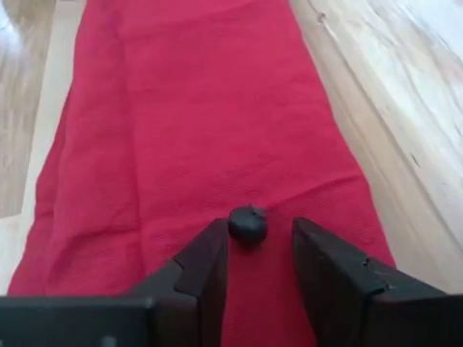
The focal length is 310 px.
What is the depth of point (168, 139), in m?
0.133
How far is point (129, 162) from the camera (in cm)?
12.9
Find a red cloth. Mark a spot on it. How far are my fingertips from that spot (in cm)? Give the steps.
Where the fingertips would meet: at (261, 228), depth ≈ 10.9 cm
Red cloth: at (198, 134), depth ≈ 13.4 cm
Ahead = object depth − fingertip depth = 13.4 − 10.9 = 2.5 cm
Right of the fingertips ≈ -2.5 cm
Down from the fingertips ≈ -3.6 cm
Straight-line distance = √(ahead² + right² + down²) = √(2.5² + (-2.5)² + (-3.6)²) = 5.0 cm
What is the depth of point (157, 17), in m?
0.175
